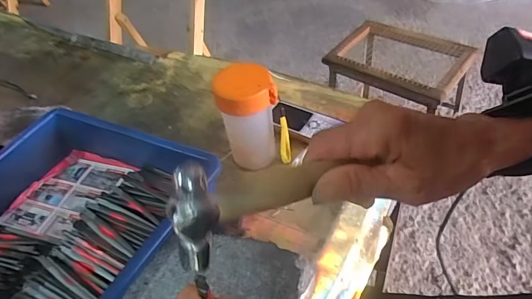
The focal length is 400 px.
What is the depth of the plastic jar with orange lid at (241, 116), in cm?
51.2
